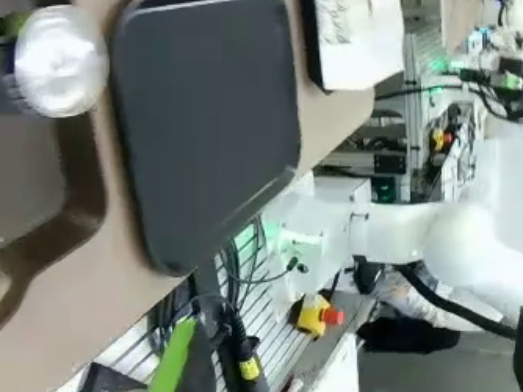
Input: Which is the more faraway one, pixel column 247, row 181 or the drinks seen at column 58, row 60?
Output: Pixel column 247, row 181
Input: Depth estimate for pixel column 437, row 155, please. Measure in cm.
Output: 289.4 cm
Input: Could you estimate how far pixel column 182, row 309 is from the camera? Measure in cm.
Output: 82.6 cm
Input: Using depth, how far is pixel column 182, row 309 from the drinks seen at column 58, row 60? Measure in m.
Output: 0.625 m
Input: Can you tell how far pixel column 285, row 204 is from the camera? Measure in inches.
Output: 44.5 in
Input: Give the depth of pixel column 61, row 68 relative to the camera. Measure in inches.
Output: 9.7 in
